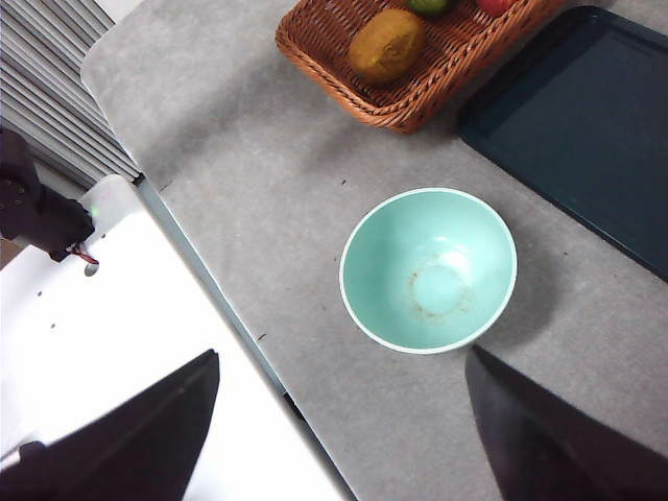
**what's the side-to-side gap from the fingers to the basket at pixel (309,31)
Round it.**
Left by 3 centimeters.

**distance camera the basket at pixel (309,31)
Round it.**
Approximately 48 centimeters.

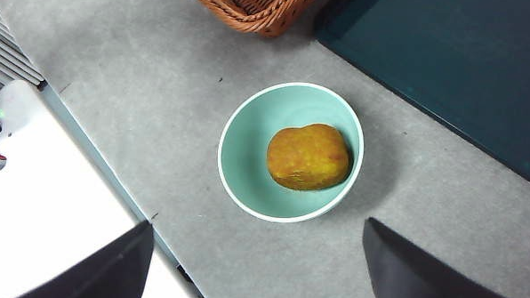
**what's the side-to-side gap from the fingers to the teal bowl at pixel (281,106)
Round it.**
Right by 2 centimeters.

**distance camera the tray at pixel (433,19)
Round it.**
Approximately 38 centimeters.

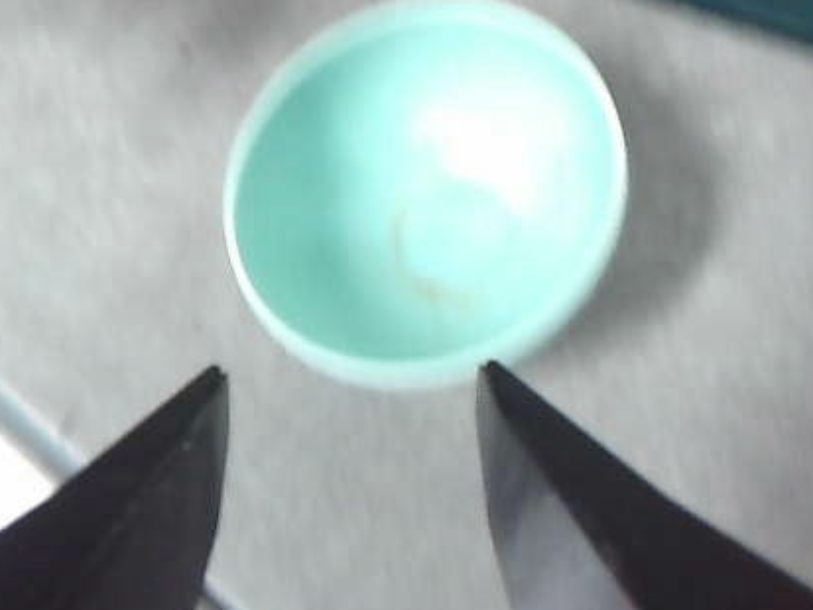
**what's the side-to-side gap from the fingers to the teal-green bowl at pixel (426,187)
Round it.**
Right by 3 centimeters.

**distance camera the teal-green bowl at pixel (426,187)
Round it.**
Approximately 32 centimeters.

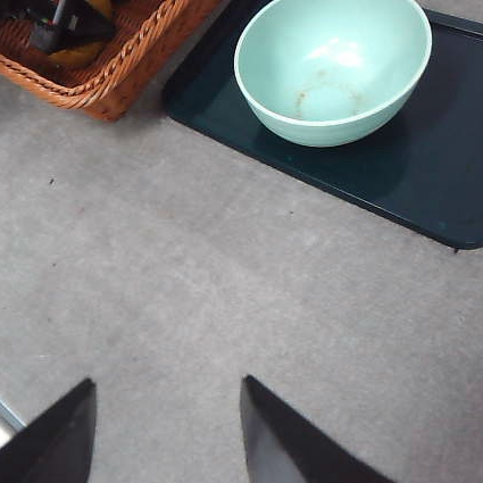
**what's the side-to-side gap from the fingers to the glossy black tray at pixel (438,171)
Round it.**
Right by 18 centimeters.

**distance camera the brown wicker basket at pixel (152,27)
Round it.**
Approximately 37 centimeters.

